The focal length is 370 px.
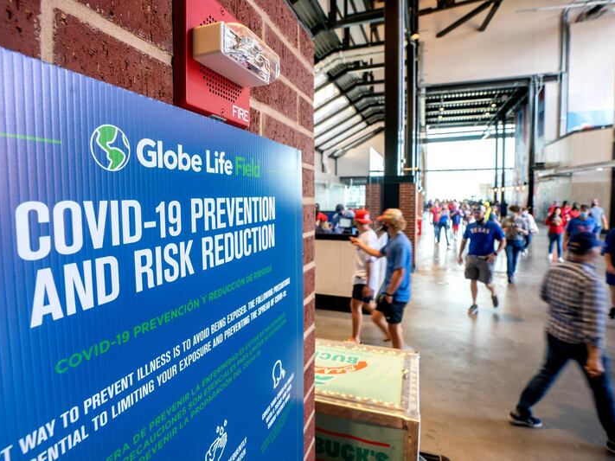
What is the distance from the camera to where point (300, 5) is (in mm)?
9768

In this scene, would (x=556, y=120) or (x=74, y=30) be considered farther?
(x=556, y=120)

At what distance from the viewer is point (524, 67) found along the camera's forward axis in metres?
18.6

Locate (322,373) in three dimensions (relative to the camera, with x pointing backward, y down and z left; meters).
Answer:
(-2.49, 0.96, -0.10)

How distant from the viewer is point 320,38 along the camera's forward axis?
12.0 metres

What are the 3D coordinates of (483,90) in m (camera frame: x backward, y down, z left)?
(-21.82, -8.33, -10.50)

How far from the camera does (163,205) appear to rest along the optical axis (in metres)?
0.66

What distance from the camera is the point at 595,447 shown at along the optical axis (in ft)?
9.31

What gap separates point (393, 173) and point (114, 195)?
28.5 ft

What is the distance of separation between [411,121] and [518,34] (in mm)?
9352

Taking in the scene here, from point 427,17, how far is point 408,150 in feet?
28.5

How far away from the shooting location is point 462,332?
5196 millimetres

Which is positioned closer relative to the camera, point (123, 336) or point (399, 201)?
point (123, 336)

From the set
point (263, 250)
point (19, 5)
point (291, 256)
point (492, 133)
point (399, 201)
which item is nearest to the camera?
point (19, 5)

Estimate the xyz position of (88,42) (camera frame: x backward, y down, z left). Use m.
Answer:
(-0.59, -0.30, 0.35)

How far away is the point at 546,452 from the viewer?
2.79 metres

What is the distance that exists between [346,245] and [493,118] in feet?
109

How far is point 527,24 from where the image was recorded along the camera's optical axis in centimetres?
1805

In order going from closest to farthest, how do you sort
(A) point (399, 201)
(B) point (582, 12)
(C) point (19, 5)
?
(C) point (19, 5)
(A) point (399, 201)
(B) point (582, 12)

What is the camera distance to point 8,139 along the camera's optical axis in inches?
16.0

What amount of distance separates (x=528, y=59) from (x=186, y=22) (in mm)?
22615

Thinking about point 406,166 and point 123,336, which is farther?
point 406,166

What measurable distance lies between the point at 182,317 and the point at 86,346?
8.3 inches
